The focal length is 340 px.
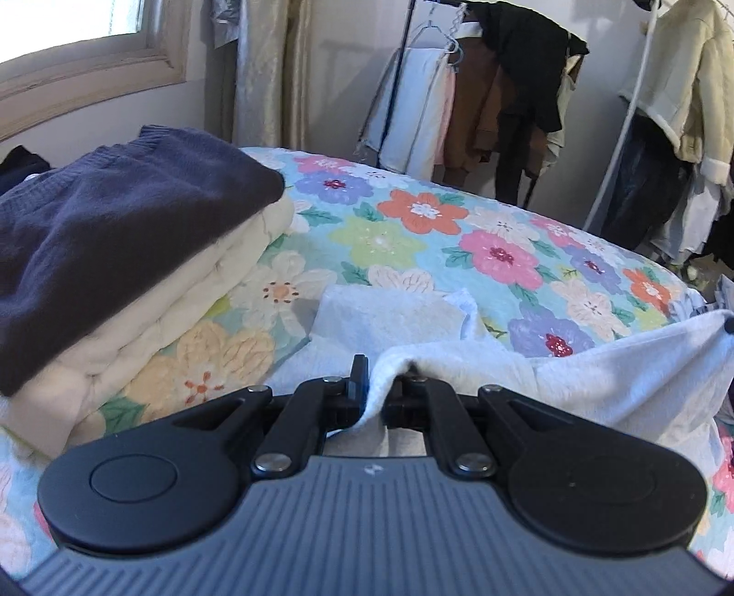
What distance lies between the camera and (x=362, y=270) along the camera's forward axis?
47.7 cm

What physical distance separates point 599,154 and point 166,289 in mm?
1406

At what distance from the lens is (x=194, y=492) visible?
1.83 inches

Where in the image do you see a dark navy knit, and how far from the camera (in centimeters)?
(114, 219), 22.6 centimeters

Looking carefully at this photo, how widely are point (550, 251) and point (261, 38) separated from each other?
103.9 centimetres

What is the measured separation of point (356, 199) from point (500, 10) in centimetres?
75.8

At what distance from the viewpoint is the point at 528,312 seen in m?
0.454

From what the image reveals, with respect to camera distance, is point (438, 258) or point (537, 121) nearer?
point (438, 258)

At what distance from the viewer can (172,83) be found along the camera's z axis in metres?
0.868

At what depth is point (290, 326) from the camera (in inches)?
14.60

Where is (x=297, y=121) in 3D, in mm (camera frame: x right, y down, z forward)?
(-282, -620, 1186)

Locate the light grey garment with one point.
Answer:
[619,380]

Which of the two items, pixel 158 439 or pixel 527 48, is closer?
pixel 158 439

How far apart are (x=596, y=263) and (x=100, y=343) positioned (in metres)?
0.854

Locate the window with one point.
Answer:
(68, 27)

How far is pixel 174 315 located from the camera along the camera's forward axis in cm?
31.7

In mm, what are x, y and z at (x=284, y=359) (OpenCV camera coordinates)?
(-88, 77, 334)

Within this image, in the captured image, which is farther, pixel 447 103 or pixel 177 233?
pixel 447 103

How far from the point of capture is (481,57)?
2.648ft

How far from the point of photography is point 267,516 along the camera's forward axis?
0.045 meters
